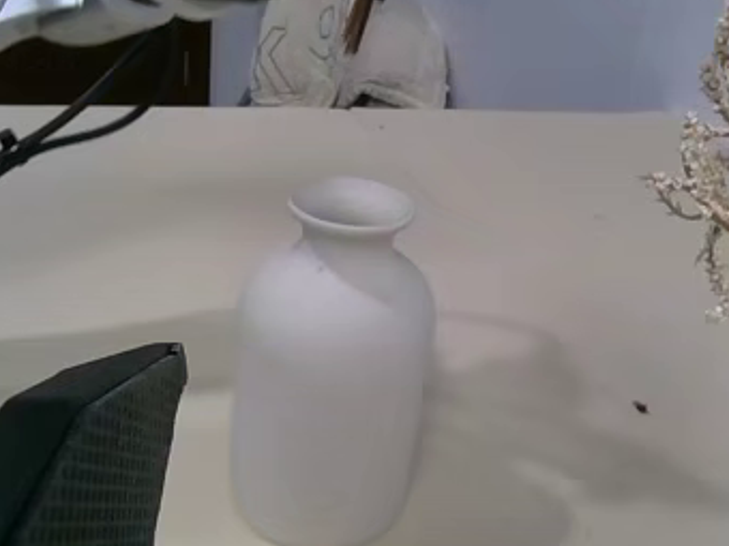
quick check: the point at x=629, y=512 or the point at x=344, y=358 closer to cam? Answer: The point at x=344, y=358.
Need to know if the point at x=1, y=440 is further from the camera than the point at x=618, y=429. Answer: No.
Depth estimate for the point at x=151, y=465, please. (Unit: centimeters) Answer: 8.9 centimeters.
